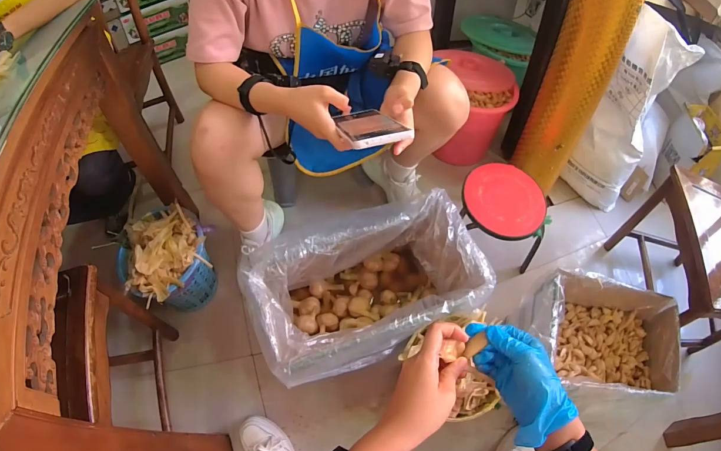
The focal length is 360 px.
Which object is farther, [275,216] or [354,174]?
[354,174]

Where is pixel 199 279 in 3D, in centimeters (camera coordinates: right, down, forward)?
(-39.6, 13.4, 81.8)

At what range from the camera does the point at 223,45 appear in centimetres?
55.2

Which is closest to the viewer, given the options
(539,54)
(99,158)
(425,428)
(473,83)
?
(425,428)

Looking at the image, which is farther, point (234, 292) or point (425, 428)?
point (234, 292)

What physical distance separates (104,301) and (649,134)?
1.641 meters

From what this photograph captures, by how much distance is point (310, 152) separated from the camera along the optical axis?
77.1cm

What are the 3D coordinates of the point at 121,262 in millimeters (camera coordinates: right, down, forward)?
(-595, 93, 754)

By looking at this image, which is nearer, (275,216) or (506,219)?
(506,219)

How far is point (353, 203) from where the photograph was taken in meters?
1.080

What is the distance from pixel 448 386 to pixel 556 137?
737 millimetres

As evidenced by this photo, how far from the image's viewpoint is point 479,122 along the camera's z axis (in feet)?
3.099

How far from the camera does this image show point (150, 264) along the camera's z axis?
2.299 ft

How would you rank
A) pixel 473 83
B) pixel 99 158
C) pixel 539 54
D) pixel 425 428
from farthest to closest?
pixel 473 83 → pixel 539 54 → pixel 99 158 → pixel 425 428

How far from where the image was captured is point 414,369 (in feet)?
1.074

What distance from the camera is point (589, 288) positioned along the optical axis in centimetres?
65.0

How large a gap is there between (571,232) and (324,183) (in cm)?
81.9

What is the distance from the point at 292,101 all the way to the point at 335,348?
403mm

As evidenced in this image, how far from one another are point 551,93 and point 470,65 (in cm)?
32.7

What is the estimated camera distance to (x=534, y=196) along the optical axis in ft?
2.724

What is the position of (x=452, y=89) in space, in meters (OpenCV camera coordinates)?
(0.166, -0.245, 0.605)

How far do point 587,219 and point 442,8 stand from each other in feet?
3.172

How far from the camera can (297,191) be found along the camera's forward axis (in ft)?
3.501
